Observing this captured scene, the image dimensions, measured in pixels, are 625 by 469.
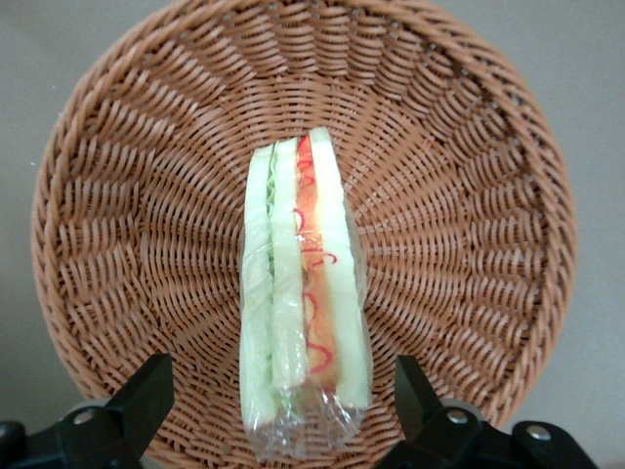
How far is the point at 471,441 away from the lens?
3.73 inches

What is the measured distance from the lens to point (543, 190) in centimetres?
19.1

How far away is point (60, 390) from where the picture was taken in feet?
0.910

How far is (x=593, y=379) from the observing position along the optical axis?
0.875 ft

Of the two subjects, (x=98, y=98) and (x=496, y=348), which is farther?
(x=496, y=348)

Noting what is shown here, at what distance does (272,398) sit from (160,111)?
176mm

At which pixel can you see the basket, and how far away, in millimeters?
(469, 244), 242 millimeters

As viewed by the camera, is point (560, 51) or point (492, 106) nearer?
point (492, 106)

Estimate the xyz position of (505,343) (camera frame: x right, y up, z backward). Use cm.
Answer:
(10.9, -6.0, -21.6)

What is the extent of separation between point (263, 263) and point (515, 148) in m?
0.143

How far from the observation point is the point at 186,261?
250 mm

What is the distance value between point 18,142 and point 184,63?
0.456ft

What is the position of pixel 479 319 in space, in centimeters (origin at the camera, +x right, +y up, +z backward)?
(10.2, -5.0, -23.5)

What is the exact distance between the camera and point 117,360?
231 millimetres

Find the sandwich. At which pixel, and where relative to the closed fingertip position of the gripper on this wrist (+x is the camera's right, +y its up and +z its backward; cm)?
(287, 293), offset (0.1, 3.1, 1.1)

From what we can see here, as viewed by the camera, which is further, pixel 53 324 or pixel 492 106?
pixel 53 324

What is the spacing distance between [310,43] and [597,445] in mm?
337

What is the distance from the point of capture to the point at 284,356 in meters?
0.139

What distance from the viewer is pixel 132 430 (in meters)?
0.116
